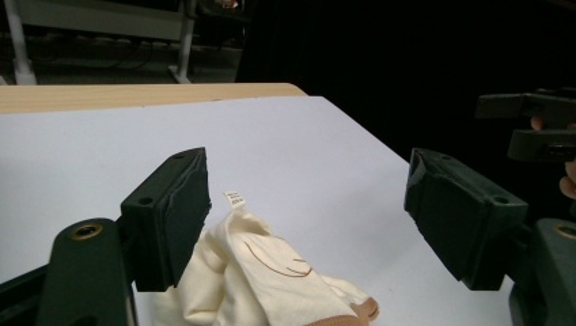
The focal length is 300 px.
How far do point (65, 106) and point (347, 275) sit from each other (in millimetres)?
401

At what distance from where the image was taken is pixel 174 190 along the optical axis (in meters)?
0.08

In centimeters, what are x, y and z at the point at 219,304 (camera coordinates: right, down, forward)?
(-5.2, 10.7, 22.2)

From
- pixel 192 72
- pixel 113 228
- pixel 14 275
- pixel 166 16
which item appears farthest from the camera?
pixel 192 72

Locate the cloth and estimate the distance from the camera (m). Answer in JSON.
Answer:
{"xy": [272, 279], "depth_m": 0.218}

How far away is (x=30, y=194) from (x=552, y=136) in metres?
0.43

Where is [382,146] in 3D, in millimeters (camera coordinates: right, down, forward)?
(188, -34, 587)

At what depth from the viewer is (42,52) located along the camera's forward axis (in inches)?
61.79

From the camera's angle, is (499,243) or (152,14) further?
(152,14)

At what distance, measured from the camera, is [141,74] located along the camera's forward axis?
1.74 meters

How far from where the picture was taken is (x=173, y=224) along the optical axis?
0.07 metres

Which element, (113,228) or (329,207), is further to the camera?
(329,207)

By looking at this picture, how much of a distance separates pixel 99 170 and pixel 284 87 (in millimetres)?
456

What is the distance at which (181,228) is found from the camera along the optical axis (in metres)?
0.08

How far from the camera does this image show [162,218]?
2.78 inches

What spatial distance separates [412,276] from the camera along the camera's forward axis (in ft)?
1.11

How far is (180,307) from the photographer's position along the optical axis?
221 millimetres

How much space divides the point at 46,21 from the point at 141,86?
1308 mm
